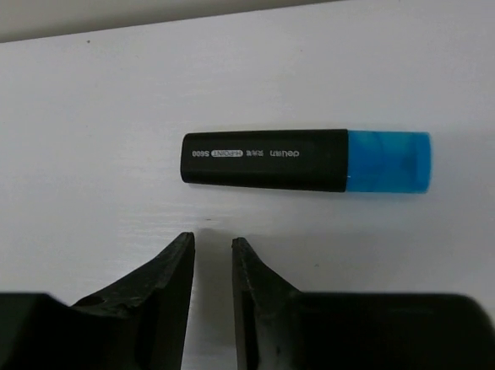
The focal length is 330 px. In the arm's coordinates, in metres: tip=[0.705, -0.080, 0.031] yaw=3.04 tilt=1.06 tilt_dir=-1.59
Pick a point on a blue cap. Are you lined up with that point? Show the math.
Blue cap: pixel (388, 162)
Where the gripper would land, going straight down: (213, 243)
Error right in the picture ≈ 0.073 m
Error up in the picture ≈ 0.031 m
Picture right, in the arm's axes = (cos(yaw), sin(yaw)) = (cos(3.04), sin(3.04)) = (-0.995, 0.101)
Picture up, in the arm's axes = (-sin(yaw), cos(yaw)) = (-0.101, -0.995)
Move = error right * picture right + error up * picture up = 0.073 * (-0.995, 0.101) + 0.031 * (-0.101, -0.995) = (-0.076, -0.023) m
Target = tip + move = (0.705, -0.080) + (-0.076, -0.023) = (0.629, -0.103) m
Length of the move = sqrt((-0.076)^2 + (-0.023)^2) = 0.079 m
Lined up (within 0.02 m)? 0.079 >= 0.02, so no
